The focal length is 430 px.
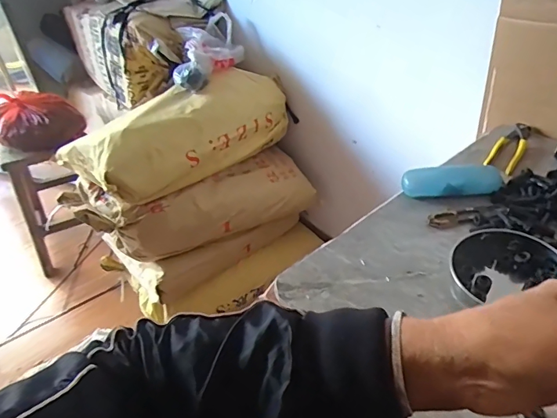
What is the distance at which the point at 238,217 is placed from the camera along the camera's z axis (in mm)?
1295

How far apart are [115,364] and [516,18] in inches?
33.57

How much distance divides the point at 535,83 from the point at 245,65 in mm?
923

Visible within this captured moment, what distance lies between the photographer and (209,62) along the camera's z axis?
4.369 ft

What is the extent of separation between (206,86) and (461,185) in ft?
2.906

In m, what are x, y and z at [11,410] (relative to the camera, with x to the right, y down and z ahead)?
(-0.134, 0.101, 0.216)

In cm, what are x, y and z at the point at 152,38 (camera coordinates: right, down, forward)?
(-39.2, -53.2, 133.8)

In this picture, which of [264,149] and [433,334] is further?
[264,149]

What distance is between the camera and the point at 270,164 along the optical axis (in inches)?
55.69

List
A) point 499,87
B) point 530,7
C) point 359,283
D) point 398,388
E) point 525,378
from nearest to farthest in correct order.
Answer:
point 525,378, point 398,388, point 359,283, point 530,7, point 499,87

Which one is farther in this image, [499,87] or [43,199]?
[43,199]

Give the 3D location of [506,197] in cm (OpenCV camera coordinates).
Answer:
(35.2, -1.7, 66.0)

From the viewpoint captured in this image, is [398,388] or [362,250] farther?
[362,250]

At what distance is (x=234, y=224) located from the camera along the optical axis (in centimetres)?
131.1

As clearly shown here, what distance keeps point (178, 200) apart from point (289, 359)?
38.27 inches

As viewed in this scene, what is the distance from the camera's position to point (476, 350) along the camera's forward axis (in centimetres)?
22.4

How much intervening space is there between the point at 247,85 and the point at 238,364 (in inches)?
42.91

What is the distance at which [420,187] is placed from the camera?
0.681 m

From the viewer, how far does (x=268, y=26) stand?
1439 mm

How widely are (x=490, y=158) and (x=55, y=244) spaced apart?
1684 millimetres

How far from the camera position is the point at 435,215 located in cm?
64.6

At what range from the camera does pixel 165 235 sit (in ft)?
3.989

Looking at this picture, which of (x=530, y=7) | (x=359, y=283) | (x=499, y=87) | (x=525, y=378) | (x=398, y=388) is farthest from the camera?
(x=499, y=87)
